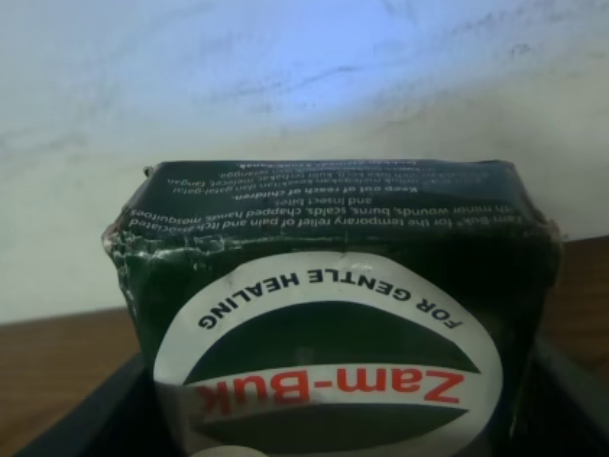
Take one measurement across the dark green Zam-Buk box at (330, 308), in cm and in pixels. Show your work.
Physical size ≈ 5.9 cm
Edge pixels: (130, 308), (541, 308)
Size in pixels = 541 - 130 = 411 px
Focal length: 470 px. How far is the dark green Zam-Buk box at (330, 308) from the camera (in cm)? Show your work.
Distance from the camera = focal length × physical size / size in pixels = 470 × 5.9 / 411 = 6.7 cm
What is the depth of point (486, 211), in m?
0.066
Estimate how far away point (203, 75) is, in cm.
20.3
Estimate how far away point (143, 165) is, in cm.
24.5
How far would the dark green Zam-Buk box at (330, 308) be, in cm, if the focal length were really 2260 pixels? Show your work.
Distance from the camera = focal length × physical size / size in pixels = 2260 × 5.9 / 411 = 32.4 cm
